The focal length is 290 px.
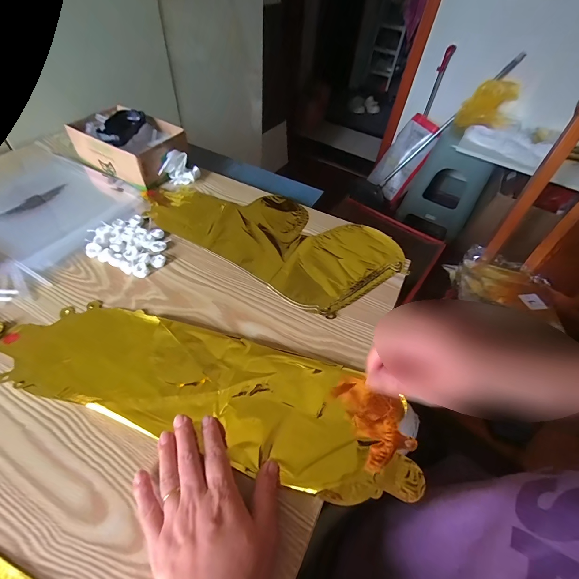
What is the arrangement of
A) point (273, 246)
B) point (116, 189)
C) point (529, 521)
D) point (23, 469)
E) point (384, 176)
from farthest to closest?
1. point (384, 176)
2. point (116, 189)
3. point (273, 246)
4. point (23, 469)
5. point (529, 521)

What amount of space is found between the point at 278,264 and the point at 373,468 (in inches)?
11.24

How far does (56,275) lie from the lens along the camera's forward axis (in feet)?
1.362

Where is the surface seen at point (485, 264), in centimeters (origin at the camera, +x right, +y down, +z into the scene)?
(58.2, -7.4, 87.3)

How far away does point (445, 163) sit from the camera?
168.4cm

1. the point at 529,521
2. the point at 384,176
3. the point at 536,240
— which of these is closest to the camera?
the point at 529,521

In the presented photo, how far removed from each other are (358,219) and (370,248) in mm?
622

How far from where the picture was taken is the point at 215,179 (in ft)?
1.964

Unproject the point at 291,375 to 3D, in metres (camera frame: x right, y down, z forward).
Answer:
(0.002, 0.098, 0.334)

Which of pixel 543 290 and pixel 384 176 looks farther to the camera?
pixel 384 176

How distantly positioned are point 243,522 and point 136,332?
9.35 inches

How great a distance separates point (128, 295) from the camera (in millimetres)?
404

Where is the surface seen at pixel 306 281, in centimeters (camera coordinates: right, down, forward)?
(2.4, -1.1, 42.9)

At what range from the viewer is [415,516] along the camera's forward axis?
0.280 meters

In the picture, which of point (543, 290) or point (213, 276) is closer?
point (213, 276)

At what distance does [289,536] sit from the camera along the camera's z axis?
0.252 m

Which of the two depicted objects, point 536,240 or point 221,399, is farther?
point 536,240

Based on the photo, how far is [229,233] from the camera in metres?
0.484

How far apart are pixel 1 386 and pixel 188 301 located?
0.210 meters

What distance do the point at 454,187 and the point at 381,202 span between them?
1.964ft

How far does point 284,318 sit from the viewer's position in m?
0.396

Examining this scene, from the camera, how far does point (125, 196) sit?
1.774 ft

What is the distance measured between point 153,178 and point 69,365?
0.361 meters
